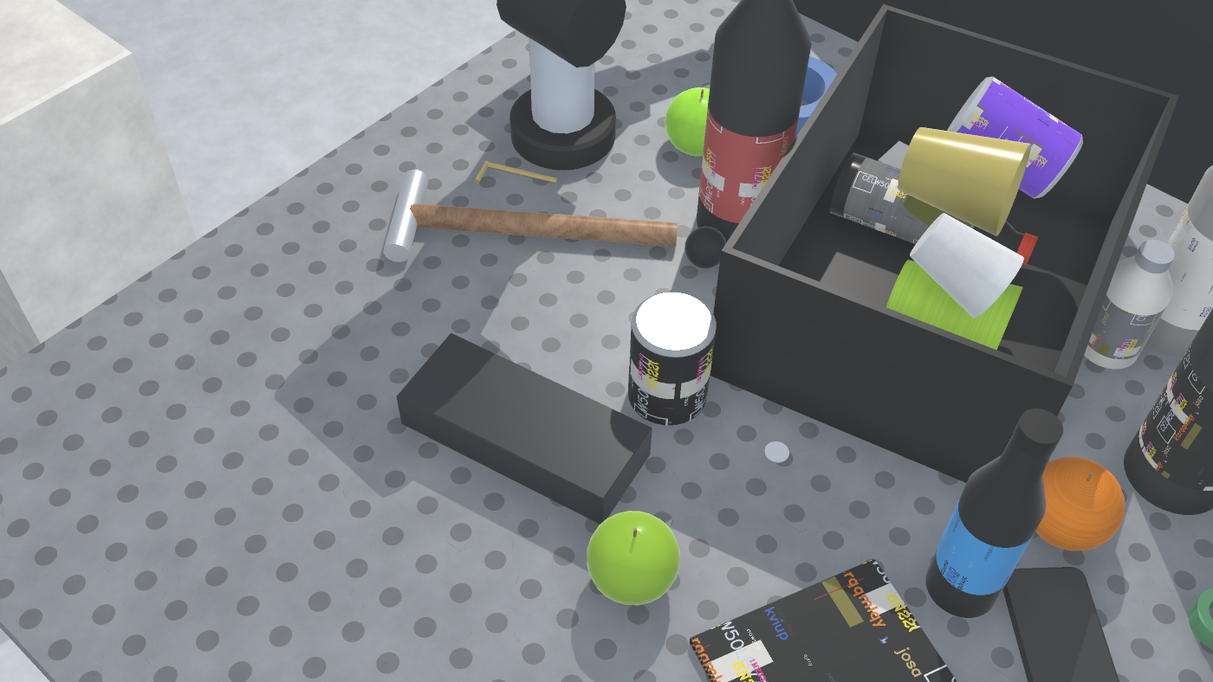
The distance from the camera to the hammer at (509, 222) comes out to 126.5 cm.
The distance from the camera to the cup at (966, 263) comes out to 106.4 cm.
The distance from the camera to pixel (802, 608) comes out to 100.7 cm.
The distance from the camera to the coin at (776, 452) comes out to 111.3 cm.
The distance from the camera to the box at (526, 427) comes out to 107.6 cm.
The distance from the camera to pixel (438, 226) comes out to 127.3 cm.
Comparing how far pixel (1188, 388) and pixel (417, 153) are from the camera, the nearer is pixel (1188, 388).
